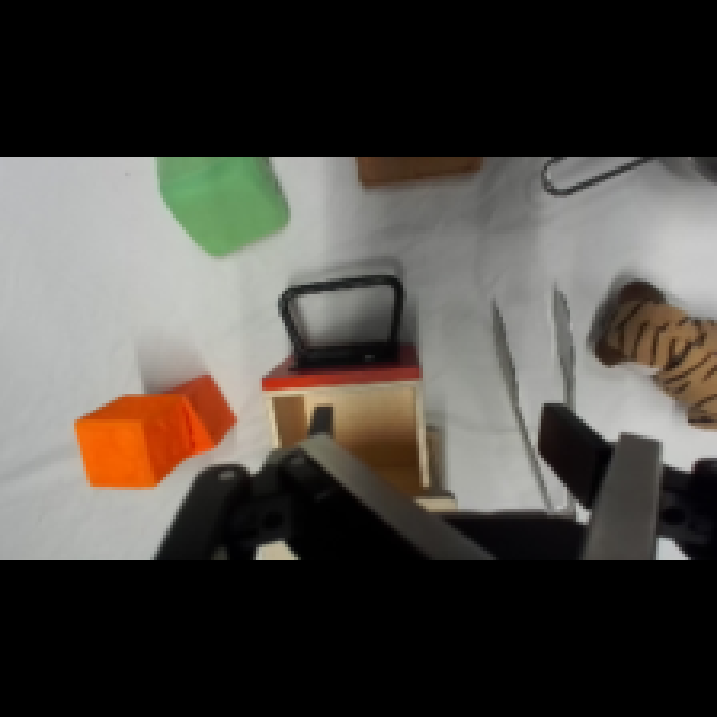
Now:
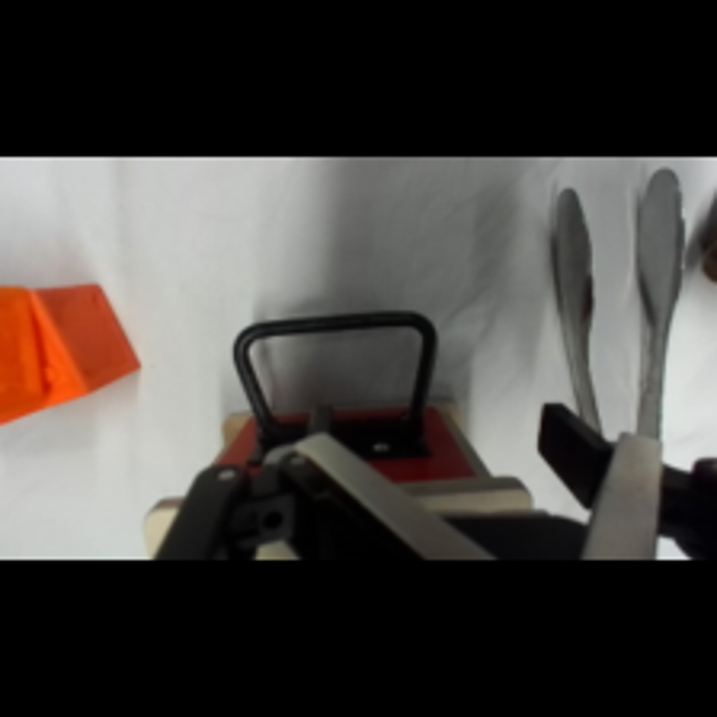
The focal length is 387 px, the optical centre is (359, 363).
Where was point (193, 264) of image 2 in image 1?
[263, 359]
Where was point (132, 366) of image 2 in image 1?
[232, 421]
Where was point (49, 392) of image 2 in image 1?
[194, 447]
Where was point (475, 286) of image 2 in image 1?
[443, 362]
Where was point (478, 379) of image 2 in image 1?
[451, 419]
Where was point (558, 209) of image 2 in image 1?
[494, 314]
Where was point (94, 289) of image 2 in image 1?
[207, 377]
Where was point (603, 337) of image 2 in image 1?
[536, 389]
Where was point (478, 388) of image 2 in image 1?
[451, 425]
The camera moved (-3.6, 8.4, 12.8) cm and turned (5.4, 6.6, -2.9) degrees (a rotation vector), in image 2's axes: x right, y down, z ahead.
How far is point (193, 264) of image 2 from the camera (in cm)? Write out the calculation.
Match in image 1: (263, 359)
Lens distortion: small
With the camera's turn undone = (263, 359) rotated by (-5.4, -6.6, 2.9) degrees = (213, 390)
Disparity in y = 390 − 264 = 126 px
Pixels from centre = 390 − 363 = 27 px
Depth = (focal length × move down − pixels from centre × move ahead) / disparity = (387 × 8.4 − 27 × 12.8) / 126 = (3250.8 − 345.6) / 126 = 2905.2 / 126 = 23.1 cm
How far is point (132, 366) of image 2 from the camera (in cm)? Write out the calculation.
Match in image 1: (232, 421)
Lens distortion: small
With the camera's turn undone = (232, 421) rotated by (-5.4, -6.6, 2.9) degrees = (173, 454)
Disparity in y = 454 − 366 = 88 px
Pixels from centre = 454 − 363 = 91 px
Depth = (focal length × move down − pixels from centre × move ahead) / disparity = (387 × 8.4 − 91 × 12.8) / 88 = (3250.8 − 1164.8) / 88 = 2086 / 88 = 23.7 cm
